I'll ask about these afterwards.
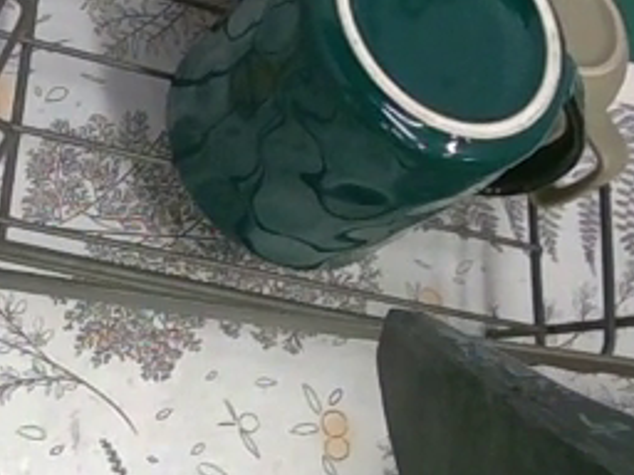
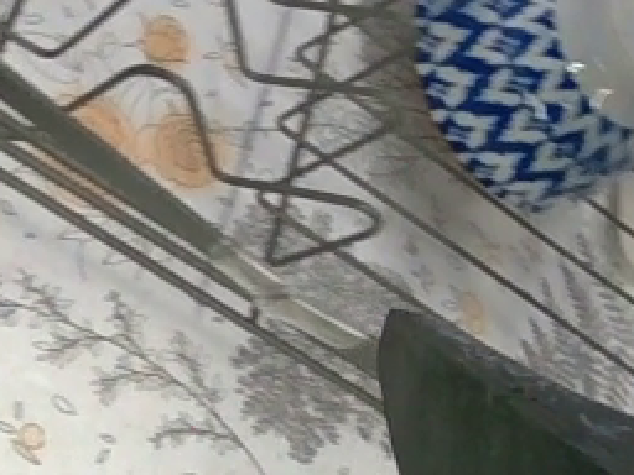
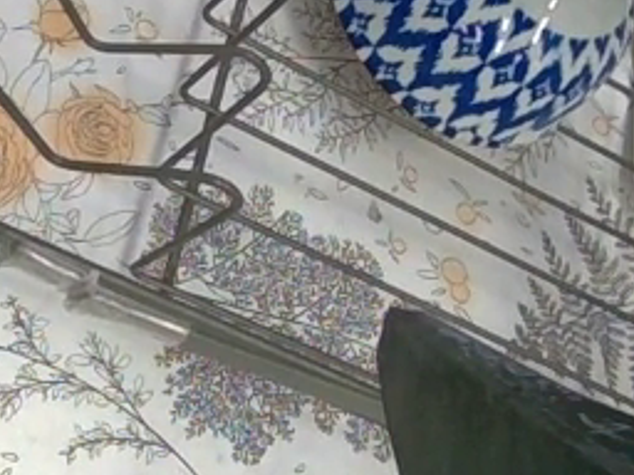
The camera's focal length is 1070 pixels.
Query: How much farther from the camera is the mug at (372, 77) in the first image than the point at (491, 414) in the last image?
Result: 15.3 cm
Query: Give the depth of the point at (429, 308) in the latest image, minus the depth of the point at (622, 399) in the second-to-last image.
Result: -11.5 cm
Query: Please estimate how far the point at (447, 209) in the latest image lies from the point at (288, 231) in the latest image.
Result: 7.0 cm
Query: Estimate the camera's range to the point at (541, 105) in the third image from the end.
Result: 29.2 cm
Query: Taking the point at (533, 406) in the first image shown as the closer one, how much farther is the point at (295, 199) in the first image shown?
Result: 19.9 cm
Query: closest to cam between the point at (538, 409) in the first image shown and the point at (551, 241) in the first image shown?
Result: The point at (538, 409) in the first image shown
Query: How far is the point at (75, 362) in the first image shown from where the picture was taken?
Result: 32.6 cm
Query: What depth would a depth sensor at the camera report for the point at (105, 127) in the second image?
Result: 34.4 cm
